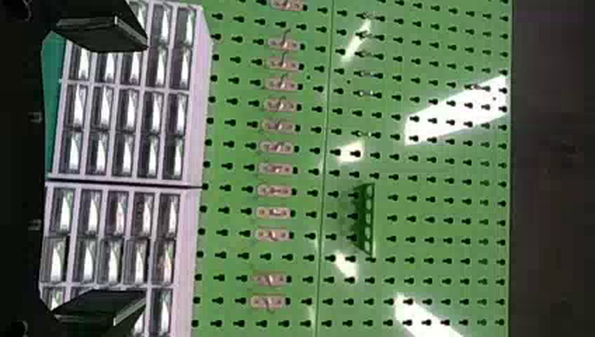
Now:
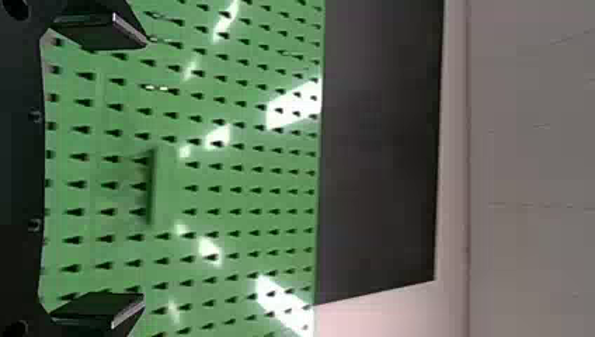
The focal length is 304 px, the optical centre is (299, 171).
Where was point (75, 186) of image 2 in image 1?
[307, 215]
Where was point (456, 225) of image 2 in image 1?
out of view
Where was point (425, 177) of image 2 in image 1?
out of view
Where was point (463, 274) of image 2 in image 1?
out of view
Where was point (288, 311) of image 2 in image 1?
out of view
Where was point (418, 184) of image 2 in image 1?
out of view
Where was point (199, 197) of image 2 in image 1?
[399, 226]
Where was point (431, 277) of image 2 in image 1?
out of view
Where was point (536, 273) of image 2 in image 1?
out of view
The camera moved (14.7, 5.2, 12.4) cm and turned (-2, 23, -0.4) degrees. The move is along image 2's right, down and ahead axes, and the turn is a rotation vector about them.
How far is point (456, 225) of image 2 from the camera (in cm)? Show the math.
Match in image 1: out of view, so can't triangulate
Depth by eye ≈ 126.9 cm
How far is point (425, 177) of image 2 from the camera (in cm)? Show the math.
Match in image 1: out of view, so can't triangulate
Depth by eye ≈ 113.2 cm
